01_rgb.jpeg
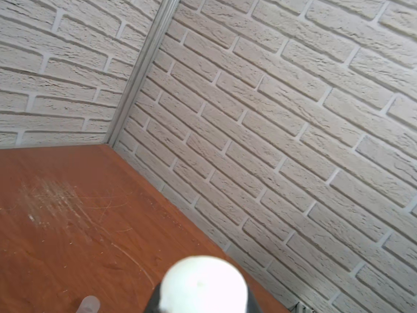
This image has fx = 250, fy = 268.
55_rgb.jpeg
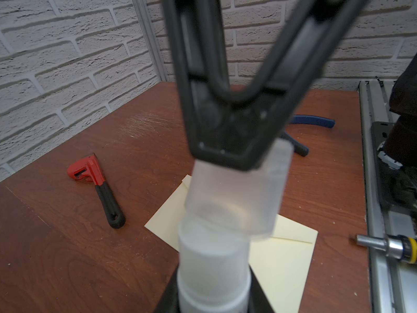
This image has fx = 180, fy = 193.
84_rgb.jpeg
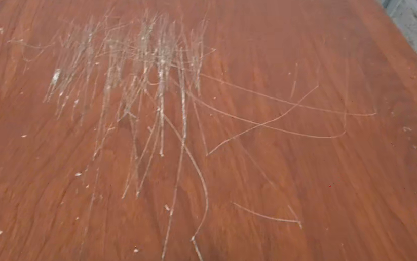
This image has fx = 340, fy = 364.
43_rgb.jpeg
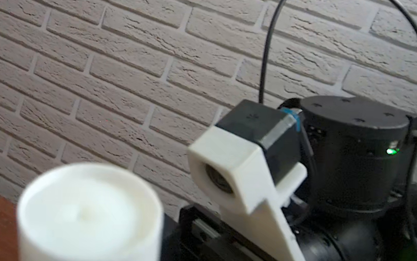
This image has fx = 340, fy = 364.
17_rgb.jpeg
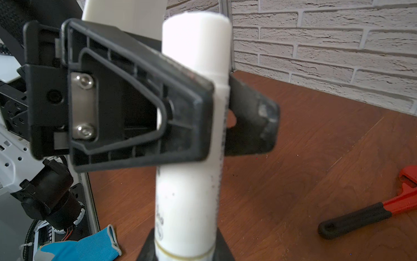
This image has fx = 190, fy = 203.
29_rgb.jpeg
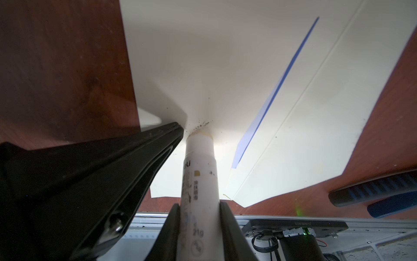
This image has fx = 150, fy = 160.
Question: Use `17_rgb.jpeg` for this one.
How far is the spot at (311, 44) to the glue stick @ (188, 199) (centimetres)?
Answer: 71.2 cm.

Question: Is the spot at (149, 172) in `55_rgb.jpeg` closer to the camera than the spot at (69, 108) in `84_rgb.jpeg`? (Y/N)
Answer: N.

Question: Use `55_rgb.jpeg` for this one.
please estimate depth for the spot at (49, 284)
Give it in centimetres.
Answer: 23.7 cm.

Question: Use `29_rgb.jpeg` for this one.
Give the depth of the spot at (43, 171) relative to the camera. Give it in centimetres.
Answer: 6.2 cm.

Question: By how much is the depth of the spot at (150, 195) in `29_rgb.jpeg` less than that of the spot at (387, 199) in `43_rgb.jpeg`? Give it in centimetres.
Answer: 9.1 cm.

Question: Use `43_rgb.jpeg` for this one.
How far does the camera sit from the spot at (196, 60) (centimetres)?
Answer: 66.0 cm.

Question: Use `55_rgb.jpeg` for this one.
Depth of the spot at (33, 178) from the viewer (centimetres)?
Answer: 42.2 cm.

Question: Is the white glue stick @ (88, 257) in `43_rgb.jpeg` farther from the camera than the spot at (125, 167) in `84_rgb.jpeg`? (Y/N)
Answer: N.

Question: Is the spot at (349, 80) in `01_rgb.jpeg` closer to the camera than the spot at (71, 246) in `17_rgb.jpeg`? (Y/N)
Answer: N.

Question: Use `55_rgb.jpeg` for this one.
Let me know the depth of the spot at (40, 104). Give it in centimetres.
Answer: 50.3 cm.

